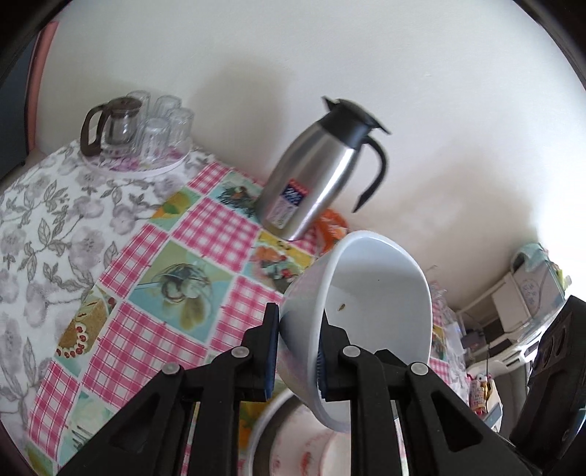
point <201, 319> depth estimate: 26 cm
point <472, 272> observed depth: 61 cm
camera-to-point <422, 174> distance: 46 cm
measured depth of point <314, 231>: 51 cm
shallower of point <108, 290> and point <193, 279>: point <108, 290>
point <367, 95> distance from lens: 37 cm
